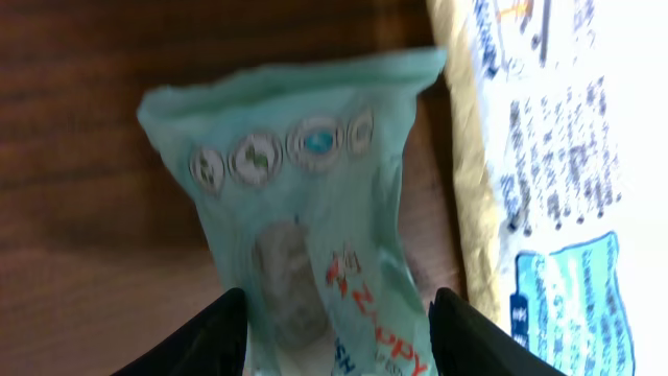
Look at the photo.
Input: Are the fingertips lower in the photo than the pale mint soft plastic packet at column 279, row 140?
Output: yes
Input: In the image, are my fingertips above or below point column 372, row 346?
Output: above
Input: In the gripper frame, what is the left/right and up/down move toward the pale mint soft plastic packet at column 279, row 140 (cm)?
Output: left by 1.5 centimeters, up by 4.3 centimeters
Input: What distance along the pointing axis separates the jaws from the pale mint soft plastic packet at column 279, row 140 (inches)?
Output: 0.8 inches
